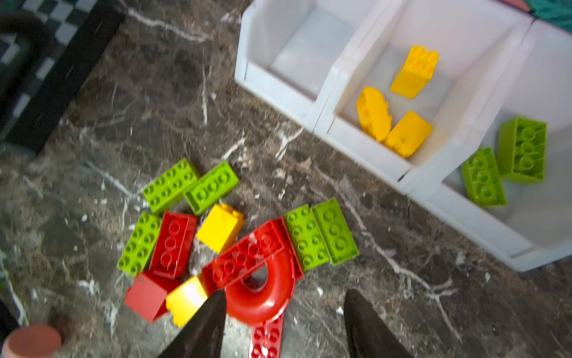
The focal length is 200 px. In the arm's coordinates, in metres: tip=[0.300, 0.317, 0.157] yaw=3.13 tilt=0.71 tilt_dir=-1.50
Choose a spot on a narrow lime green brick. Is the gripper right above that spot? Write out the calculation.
Narrow lime green brick: at (336, 234)
Going straight down, the gripper lands at: (290, 267)
Gap right in the image ~ 0.052 m
Gap up in the image ~ 0.031 m
Image right, in the arm's axes = (cos(yaw), sin(yaw)) = (cos(3.13), sin(3.13)) = (-1.000, 0.012)
Image up, in the arm's axes = (-sin(yaw), cos(yaw)) = (-0.012, -1.000)
Move = gap right * image right + gap up * image up = 0.052 * (-1.000, 0.012) + 0.031 * (-0.012, -1.000) = (-0.052, -0.030) m
New position = tip + move = (0.300, 0.317) + (-0.052, -0.030) = (0.248, 0.287) m
Distance to move = sqrt((-0.052)**2 + (-0.030)**2) = 0.060 m
Lined up (within 0.02 m)? 0.060 >= 0.02, so no
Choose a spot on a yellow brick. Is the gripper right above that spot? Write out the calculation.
Yellow brick: at (223, 224)
Going straight down, the gripper lands at: (290, 267)
Gap right in the image ~ -0.071 m
Gap up in the image ~ 0.041 m
Image right, in the arm's axes = (cos(yaw), sin(yaw)) = (cos(3.13), sin(3.13)) = (-1.000, 0.012)
Image up, in the arm's axes = (-sin(yaw), cos(yaw)) = (-0.012, -1.000)
Move = gap right * image right + gap up * image up = -0.071 * (-1.000, 0.012) + 0.041 * (-0.012, -1.000) = (0.071, -0.042) m
New position = tip + move = (0.300, 0.317) + (0.071, -0.042) = (0.371, 0.275) m
Distance to move = sqrt(0.071**2 + (-0.042)**2) = 0.082 m
Lined up (within 0.02 m)? 0.082 >= 0.02, so no
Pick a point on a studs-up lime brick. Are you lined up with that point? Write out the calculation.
Studs-up lime brick: at (138, 251)
Going straight down, the gripper lands at: (290, 267)
Gap right in the image ~ -0.173 m
Gap up in the image ~ 0.015 m
Image right, in the arm's axes = (cos(yaw), sin(yaw)) = (cos(3.13), sin(3.13)) = (-1.000, 0.012)
Image up, in the arm's axes = (-sin(yaw), cos(yaw)) = (-0.012, -1.000)
Move = gap right * image right + gap up * image up = -0.173 * (-1.000, 0.012) + 0.015 * (-0.012, -1.000) = (0.173, -0.017) m
New position = tip + move = (0.300, 0.317) + (0.173, -0.017) = (0.473, 0.300) m
Distance to move = sqrt(0.173**2 + (-0.017)**2) = 0.174 m
Lined up (within 0.02 m)? 0.174 >= 0.02, so no
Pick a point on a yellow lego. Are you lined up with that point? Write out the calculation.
Yellow lego: at (416, 72)
Going straight down, the gripper lands at: (290, 267)
Gap right in the image ~ 0.145 m
Gap up in the image ~ 0.195 m
Image right, in the arm's axes = (cos(yaw), sin(yaw)) = (cos(3.13), sin(3.13)) = (-1.000, 0.012)
Image up, in the arm's axes = (-sin(yaw), cos(yaw)) = (-0.012, -1.000)
Move = gap right * image right + gap up * image up = 0.145 * (-1.000, 0.012) + 0.195 * (-0.012, -1.000) = (-0.147, -0.193) m
New position = tip + move = (0.300, 0.317) + (-0.147, -0.193) = (0.153, 0.124) m
Distance to move = sqrt((-0.147)**2 + (-0.193)**2) = 0.243 m
Lined up (within 0.02 m)? 0.243 >= 0.02, so no
